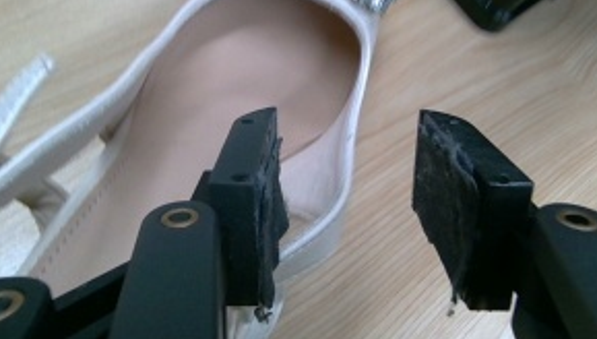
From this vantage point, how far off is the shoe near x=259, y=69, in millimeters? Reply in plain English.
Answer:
In camera coordinates, the shoe near x=259, y=69 has a depth of 180 millimeters.
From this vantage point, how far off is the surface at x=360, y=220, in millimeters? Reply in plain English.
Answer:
In camera coordinates, the surface at x=360, y=220 has a depth of 181 millimeters.
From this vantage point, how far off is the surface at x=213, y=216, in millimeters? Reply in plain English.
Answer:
In camera coordinates, the surface at x=213, y=216 has a depth of 74 millimeters.
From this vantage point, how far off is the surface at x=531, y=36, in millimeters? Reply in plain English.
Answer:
In camera coordinates, the surface at x=531, y=36 has a depth of 240 millimeters.
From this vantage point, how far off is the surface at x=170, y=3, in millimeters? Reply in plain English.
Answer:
In camera coordinates, the surface at x=170, y=3 has a depth of 186 millimeters.
